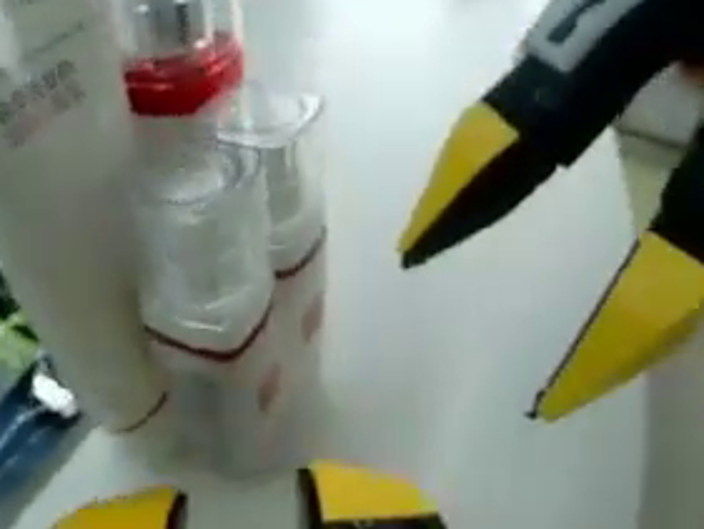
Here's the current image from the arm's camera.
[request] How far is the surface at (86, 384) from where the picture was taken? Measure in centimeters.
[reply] Approx. 13.5 cm
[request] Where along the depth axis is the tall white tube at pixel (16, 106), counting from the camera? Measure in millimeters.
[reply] Approx. 82 mm
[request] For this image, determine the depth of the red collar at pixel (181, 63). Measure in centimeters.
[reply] Approx. 12.5 cm
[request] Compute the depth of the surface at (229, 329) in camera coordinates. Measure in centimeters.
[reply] Approx. 11.9 cm
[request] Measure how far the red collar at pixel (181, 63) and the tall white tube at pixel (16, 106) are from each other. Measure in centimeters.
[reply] Approx. 5.2 cm
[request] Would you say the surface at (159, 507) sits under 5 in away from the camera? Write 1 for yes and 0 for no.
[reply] 1
